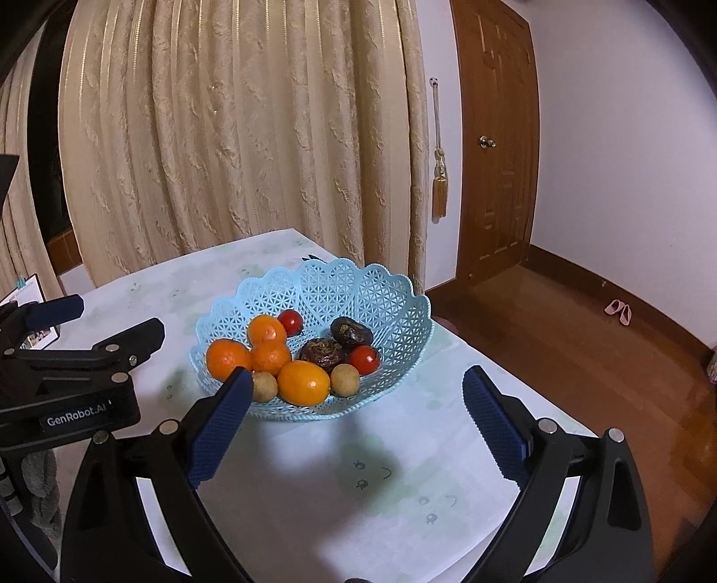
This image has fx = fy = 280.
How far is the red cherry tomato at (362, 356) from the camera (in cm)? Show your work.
True size ≈ 2.6 cm
Endpoints: (354, 349), (376, 369)
Size in pixels = sqrt((376 - 354)^2 + (369 - 349)^2) = 30 px
Depth = focal length * true size / size in pixels = 280 * 2.6 / 30 = 24.3 cm
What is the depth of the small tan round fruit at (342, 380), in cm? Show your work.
True size ≈ 2.3 cm
Endpoints: (330, 380), (360, 380)
Size in pixels = 360 - 330 = 30 px
Depth = focal length * true size / size in pixels = 280 * 2.3 / 30 = 21.5 cm
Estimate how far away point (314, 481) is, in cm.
15.7
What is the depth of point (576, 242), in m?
1.631
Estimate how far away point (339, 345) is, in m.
0.250
